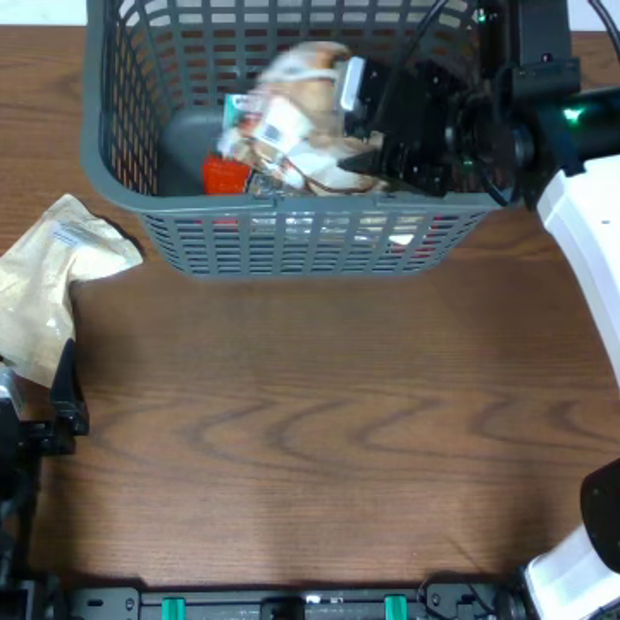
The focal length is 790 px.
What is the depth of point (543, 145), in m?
0.508
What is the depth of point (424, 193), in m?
0.684
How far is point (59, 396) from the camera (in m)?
0.690
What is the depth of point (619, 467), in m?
0.465
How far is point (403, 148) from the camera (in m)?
0.651
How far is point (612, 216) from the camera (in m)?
0.486
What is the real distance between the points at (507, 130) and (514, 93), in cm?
4.5
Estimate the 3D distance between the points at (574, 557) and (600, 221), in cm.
27.2
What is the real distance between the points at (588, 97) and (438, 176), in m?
0.170
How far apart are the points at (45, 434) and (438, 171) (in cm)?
40.8
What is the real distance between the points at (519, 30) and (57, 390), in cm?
47.1
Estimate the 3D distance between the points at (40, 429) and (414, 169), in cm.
38.7
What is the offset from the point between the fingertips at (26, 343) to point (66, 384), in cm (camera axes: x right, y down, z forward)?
5.0, 3.5, -4.9
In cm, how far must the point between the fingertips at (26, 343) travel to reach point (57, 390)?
7.9
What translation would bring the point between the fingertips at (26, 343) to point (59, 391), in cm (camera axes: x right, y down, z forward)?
4.5, 4.0, -5.5
